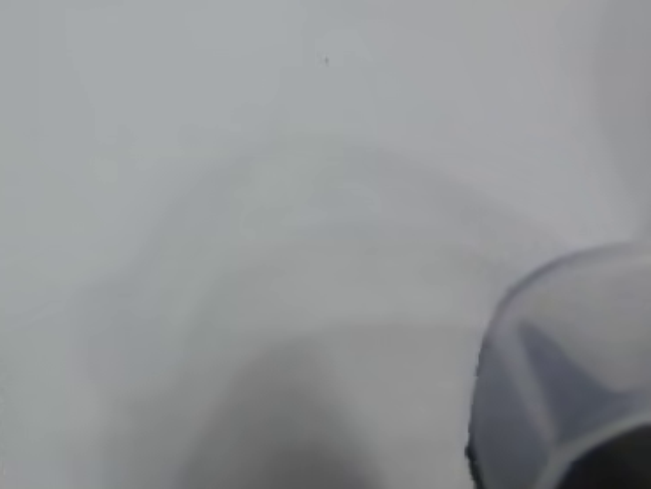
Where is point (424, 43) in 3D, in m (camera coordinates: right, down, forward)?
(0.025, -0.051, 0.233)

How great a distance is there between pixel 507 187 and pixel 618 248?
1.02 inches

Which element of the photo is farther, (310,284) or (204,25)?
(204,25)

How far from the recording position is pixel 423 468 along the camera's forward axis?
16.7cm

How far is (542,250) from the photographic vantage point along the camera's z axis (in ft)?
0.637

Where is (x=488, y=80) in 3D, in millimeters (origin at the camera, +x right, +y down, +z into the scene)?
(39, -40, 224)

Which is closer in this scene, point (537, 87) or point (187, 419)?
point (187, 419)

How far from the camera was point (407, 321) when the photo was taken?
18.4 centimetres

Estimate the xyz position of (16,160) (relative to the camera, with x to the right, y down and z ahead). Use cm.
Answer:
(-7.3, -2.0, 21.0)

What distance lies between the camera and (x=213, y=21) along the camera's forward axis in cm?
23.9

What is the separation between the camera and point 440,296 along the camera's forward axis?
0.188 metres

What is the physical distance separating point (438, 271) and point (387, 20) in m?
0.080

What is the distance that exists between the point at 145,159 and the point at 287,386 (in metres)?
0.068

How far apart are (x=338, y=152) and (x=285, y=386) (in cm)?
6.1

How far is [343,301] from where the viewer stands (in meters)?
0.187

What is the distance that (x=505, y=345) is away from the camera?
0.117m

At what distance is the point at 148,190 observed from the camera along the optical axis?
0.204 meters

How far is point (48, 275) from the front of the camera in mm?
191

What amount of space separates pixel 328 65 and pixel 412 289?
6.9 cm
